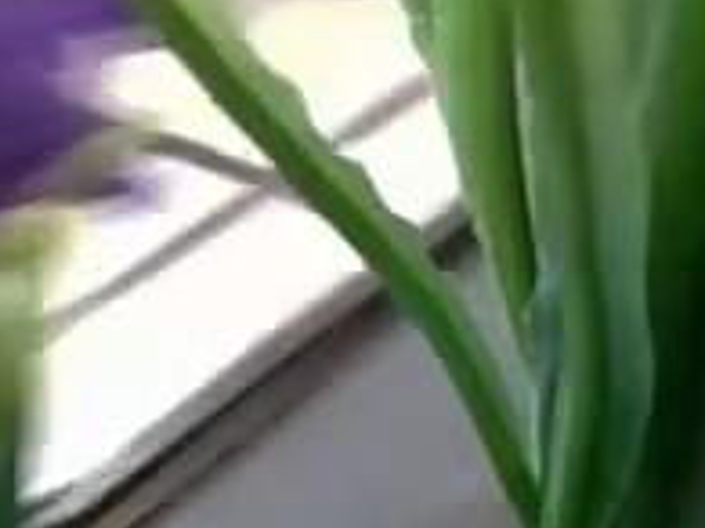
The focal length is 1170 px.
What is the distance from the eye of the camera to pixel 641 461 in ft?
0.25

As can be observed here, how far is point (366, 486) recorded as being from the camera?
20.23 inches

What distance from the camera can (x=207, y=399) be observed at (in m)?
0.56

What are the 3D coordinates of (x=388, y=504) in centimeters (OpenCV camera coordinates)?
(1.7, 10.4, 50.3)

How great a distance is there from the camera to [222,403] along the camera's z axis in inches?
22.07

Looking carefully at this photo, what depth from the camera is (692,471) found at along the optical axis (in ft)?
0.25

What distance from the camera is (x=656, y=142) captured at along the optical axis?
0.07 meters

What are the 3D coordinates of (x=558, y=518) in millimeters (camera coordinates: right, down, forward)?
(14, 18, 79)

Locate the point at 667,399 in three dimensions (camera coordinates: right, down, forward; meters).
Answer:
(0.021, 0.009, 0.075)

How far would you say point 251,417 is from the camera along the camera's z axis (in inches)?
22.21

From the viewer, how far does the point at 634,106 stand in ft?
0.23

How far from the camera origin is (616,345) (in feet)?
0.24

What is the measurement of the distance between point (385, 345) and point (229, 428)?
9.0cm
